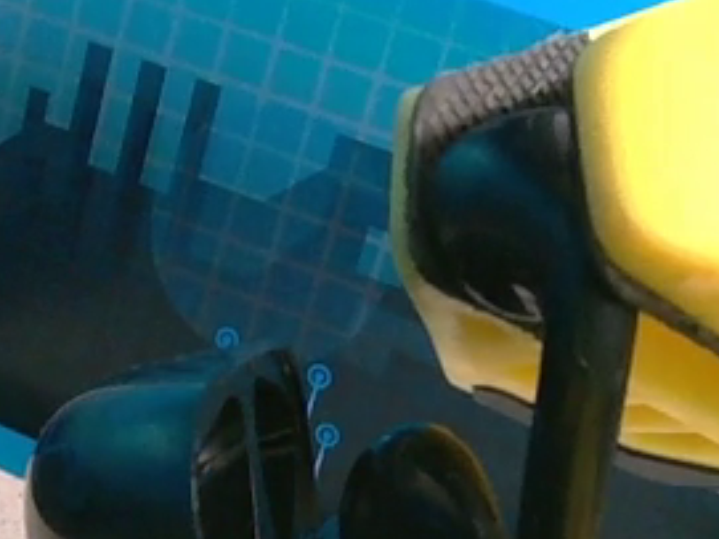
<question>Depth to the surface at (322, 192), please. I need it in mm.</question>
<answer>That's 715 mm.</answer>
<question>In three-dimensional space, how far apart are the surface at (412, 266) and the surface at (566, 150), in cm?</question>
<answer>My estimate is 1.6 cm.</answer>
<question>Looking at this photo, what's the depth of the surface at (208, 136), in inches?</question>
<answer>28.9 in, roughly.</answer>
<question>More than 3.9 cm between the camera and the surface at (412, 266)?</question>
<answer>Yep</answer>
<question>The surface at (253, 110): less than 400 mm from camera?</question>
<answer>Nope</answer>
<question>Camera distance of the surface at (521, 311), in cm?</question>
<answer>Estimated at 7.7 cm.</answer>
